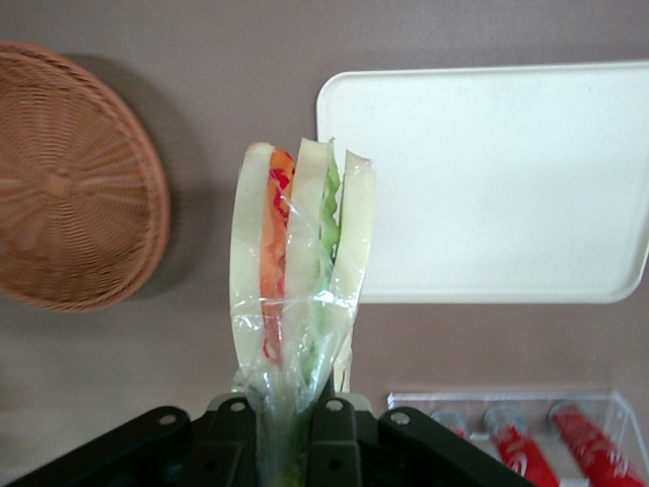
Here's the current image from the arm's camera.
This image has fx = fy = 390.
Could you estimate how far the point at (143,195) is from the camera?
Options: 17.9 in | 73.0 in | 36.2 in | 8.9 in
17.9 in
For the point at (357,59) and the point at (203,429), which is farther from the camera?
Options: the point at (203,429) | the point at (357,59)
the point at (357,59)
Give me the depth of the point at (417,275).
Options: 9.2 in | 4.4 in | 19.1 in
19.1 in
